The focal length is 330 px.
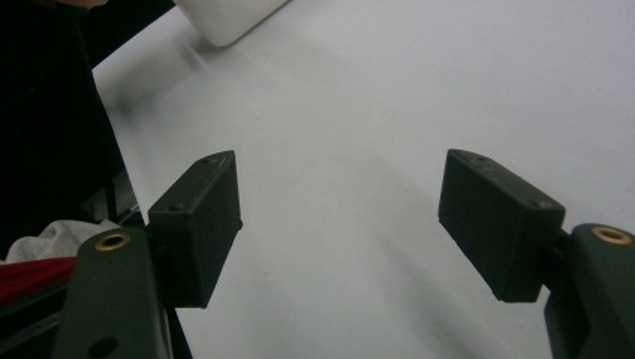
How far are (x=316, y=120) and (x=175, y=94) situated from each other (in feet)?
0.612

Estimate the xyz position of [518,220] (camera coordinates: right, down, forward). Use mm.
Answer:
(45, 9, 71)

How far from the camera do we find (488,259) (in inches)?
3.26

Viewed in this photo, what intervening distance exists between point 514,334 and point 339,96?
18.1 centimetres

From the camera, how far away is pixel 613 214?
0.137 m

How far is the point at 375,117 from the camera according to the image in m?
0.220

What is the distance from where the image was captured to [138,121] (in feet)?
1.121

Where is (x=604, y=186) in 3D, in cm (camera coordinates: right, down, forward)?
(12.8, 0.3, 14.4)

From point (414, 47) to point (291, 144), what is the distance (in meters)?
0.118

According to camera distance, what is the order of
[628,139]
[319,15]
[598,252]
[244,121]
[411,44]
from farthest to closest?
[319,15]
[244,121]
[411,44]
[628,139]
[598,252]

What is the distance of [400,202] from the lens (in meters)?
0.178

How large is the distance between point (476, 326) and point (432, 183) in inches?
2.89

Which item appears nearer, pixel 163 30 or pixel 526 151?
pixel 526 151

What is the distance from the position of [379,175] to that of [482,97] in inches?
3.10

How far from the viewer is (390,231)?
0.171 m

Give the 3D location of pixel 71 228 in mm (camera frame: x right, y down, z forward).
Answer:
(-210, 42, 276)

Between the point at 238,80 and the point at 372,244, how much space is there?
0.218m

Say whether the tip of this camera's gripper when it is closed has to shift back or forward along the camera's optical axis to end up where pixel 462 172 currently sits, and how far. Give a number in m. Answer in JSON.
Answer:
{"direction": "back", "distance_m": 0.019}

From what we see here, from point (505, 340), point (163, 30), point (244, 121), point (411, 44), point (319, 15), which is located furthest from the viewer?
point (163, 30)

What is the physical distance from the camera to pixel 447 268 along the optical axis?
0.151 metres

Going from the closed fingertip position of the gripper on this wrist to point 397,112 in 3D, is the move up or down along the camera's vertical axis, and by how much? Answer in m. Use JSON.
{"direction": "up", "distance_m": 0.050}

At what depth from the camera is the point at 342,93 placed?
24.6cm

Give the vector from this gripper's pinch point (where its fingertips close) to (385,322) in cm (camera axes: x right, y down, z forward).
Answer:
(2.2, 5.9, 3.5)

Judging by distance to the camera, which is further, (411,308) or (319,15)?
(319,15)

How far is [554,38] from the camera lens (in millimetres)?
200

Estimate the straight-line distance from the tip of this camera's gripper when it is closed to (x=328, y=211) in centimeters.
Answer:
8.1

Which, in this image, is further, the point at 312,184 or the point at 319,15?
the point at 319,15
